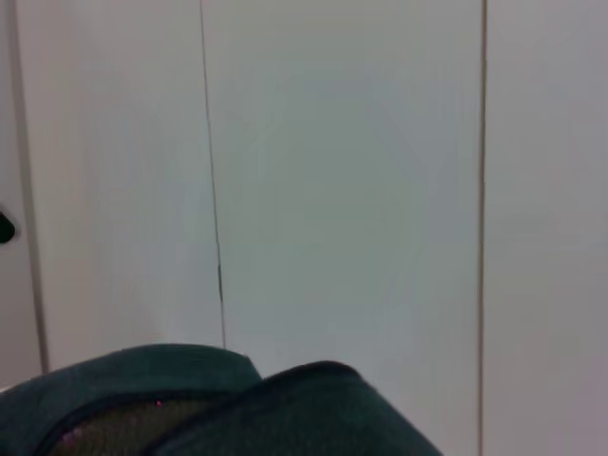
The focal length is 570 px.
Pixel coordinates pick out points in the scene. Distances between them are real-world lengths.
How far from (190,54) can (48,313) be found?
86.3cm

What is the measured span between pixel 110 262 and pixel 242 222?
424mm

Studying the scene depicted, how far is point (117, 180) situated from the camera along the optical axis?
91.6cm

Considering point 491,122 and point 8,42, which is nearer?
point 491,122

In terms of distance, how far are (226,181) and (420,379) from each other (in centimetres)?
31.5

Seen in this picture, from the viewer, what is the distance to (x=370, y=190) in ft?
1.651

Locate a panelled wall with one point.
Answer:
(341,172)

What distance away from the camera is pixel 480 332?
448 mm

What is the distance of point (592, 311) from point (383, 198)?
184 millimetres

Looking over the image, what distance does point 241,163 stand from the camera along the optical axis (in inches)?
25.10

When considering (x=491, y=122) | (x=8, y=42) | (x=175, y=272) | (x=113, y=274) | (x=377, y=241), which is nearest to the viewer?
(x=491, y=122)

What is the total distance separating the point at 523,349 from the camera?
0.424 metres

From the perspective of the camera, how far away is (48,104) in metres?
1.123

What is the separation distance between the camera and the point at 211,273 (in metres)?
0.718

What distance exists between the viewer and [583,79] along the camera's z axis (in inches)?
14.37

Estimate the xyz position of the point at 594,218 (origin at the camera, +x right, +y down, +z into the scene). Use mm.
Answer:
(183, -8, 374)

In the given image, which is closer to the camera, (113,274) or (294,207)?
(294,207)

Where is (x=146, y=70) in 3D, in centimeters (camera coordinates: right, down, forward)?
(-22.3, -21.7, 78.8)
